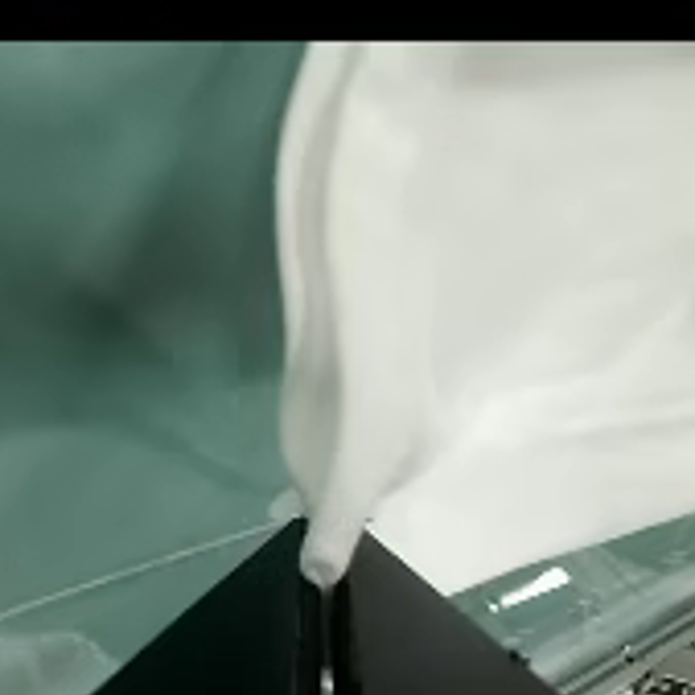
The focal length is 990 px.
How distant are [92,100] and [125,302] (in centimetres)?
3.3

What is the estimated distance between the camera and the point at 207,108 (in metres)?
0.139

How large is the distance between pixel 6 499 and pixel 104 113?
0.219 feet

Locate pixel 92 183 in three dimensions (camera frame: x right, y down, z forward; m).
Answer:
(-0.034, -0.022, 0.135)

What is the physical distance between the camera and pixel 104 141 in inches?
5.20

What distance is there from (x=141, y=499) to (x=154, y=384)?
0.089 feet

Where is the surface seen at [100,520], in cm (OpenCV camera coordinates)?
(-4.4, 3.1, 17.6)

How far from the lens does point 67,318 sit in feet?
0.477

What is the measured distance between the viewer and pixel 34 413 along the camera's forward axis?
15.2cm

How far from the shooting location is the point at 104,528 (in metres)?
0.178

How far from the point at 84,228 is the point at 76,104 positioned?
0.018 m

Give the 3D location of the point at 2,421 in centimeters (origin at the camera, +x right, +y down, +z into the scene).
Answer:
(-5.2, 1.1, 14.9)

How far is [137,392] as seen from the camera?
6.40 inches

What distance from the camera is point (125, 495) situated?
17.6 cm

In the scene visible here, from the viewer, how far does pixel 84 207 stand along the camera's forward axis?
0.446 ft

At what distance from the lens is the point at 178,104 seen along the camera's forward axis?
0.135 metres

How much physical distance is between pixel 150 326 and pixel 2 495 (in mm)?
37

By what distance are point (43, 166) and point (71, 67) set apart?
0.044 ft
